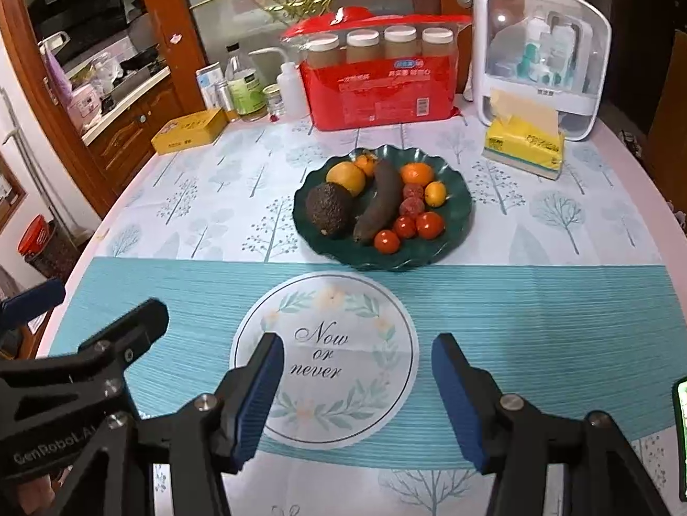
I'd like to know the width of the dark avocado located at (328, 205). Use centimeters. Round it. About 6 centimetres across.
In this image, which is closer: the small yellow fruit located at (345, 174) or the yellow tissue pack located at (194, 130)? The small yellow fruit is in front.
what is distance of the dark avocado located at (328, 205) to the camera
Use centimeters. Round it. Its depth is about 38 centimetres.
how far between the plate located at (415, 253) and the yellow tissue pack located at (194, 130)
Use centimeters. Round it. They're about 58 centimetres apart.
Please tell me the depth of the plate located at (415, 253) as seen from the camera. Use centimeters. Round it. Depth: 38 centimetres.
